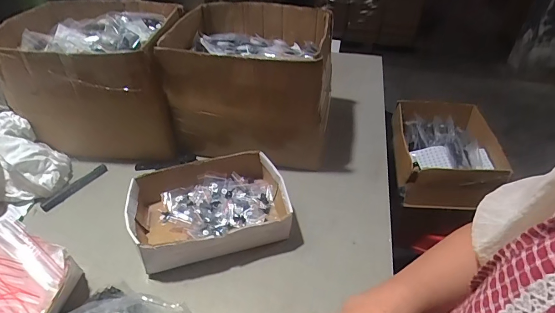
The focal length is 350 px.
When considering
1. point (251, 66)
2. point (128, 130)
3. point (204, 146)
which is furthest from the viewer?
point (204, 146)

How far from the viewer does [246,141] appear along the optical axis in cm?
74.1

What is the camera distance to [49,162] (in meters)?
0.669

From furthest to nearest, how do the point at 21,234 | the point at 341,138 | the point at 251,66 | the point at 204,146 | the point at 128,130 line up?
the point at 341,138 → the point at 204,146 → the point at 128,130 → the point at 251,66 → the point at 21,234

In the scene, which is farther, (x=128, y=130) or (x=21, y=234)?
(x=128, y=130)

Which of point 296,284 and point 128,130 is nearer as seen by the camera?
point 296,284

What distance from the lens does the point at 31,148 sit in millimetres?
658

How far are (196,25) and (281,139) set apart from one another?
1.188ft

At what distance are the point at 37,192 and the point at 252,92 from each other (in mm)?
439

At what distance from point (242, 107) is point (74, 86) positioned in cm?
31.1

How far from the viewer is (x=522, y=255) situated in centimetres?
23.0

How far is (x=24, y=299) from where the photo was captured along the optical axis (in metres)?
0.446

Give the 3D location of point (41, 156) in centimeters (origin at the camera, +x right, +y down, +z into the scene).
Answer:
(-44.7, 0.0, 66.1)

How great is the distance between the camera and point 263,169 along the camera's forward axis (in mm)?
667

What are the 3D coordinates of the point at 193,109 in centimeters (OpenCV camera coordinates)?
(-16.7, -9.3, 69.2)

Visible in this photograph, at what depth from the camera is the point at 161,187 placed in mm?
643

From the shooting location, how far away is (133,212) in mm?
564

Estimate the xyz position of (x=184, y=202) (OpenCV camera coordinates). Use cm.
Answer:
(-16.9, 8.3, 63.4)

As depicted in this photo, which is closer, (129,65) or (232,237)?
(232,237)

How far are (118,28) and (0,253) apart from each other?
494mm

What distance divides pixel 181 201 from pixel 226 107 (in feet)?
0.637

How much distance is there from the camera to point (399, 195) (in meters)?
0.909

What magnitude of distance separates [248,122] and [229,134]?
68mm
